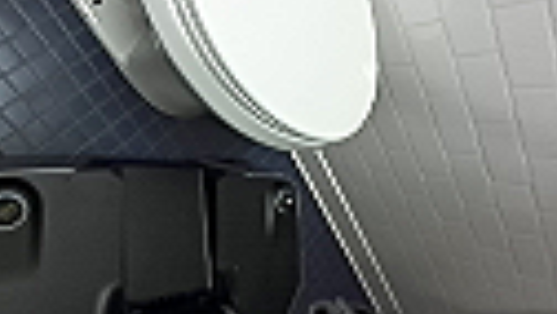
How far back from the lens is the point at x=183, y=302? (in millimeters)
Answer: 708
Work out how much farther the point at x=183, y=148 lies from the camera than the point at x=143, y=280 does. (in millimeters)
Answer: 339
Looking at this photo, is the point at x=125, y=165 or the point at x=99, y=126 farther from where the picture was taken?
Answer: point at x=99, y=126
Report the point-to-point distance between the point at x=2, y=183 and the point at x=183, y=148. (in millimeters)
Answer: 500
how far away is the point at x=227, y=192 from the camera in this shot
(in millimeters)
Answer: 772
